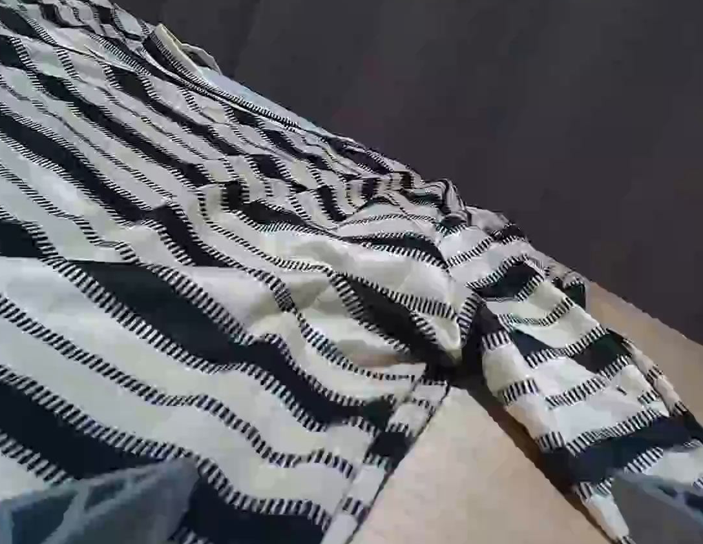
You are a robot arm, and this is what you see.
3D dist the surface at 694,314 to the surface at 196,247:
90.5 cm
3D dist the surface at 349,175 to the surface at 568,343:
17.1 cm
3D dist the surface at 546,366 to the surface at 354,371:
7.8 cm
depth of the surface at 546,366:
22.7 cm
the surface at 694,314 compared to the surface at 354,371, nearer:
the surface at 354,371
